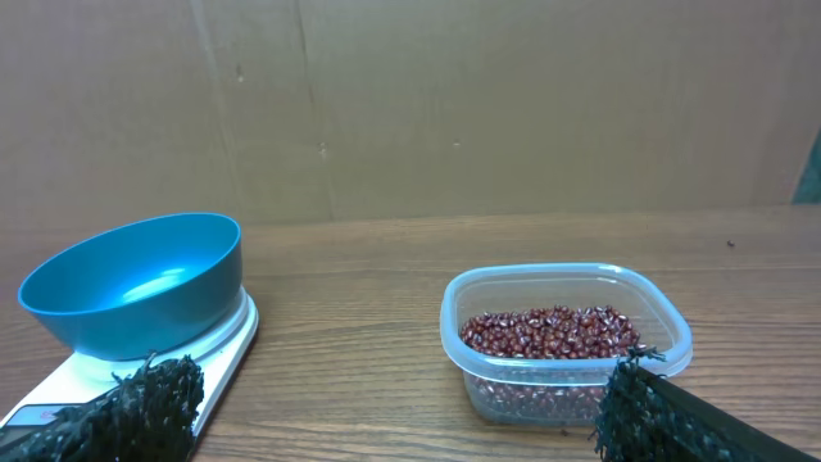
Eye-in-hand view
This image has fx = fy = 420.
Q1. With x growing to the right, is centre_x minus the blue bowl at <169, 262>'s x less than zero?
A) no
B) yes
A1. A) no

Q2. From the middle of the image, which direction, right or left, should a sideways sweep go so that it reaches the border having never met the white scale at <81, 379>?
A) left
B) right
A2. B) right

